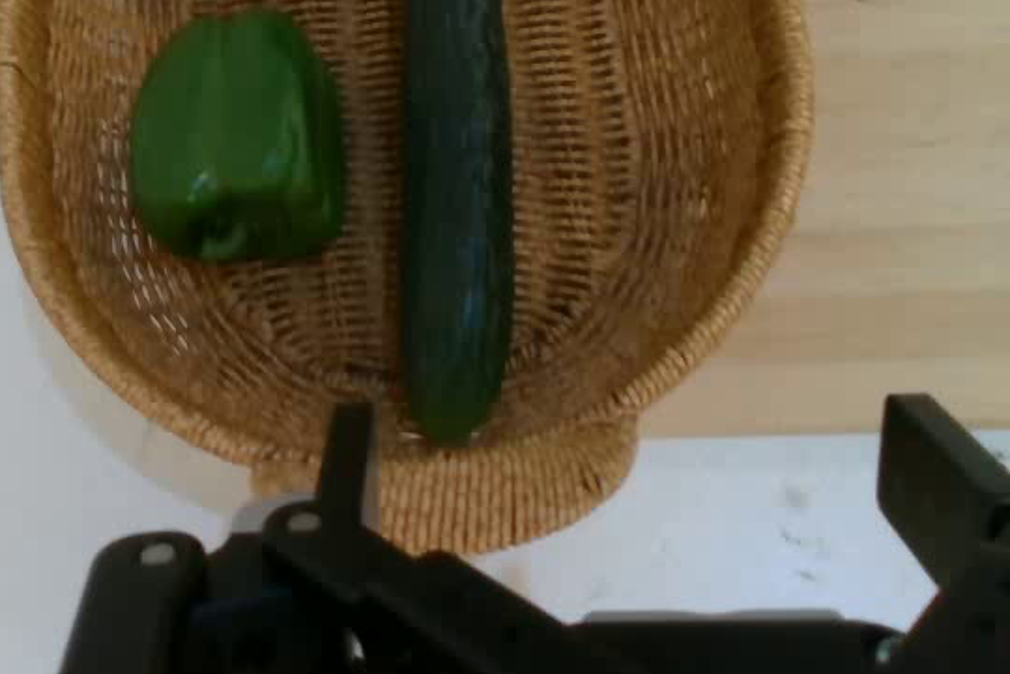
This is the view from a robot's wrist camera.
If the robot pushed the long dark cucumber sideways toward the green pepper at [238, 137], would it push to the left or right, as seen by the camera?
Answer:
Left
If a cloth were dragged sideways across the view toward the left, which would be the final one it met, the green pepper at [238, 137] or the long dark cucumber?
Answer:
The green pepper
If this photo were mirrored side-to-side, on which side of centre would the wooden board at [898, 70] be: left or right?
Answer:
Left
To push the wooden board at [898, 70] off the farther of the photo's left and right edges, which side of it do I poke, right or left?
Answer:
Right
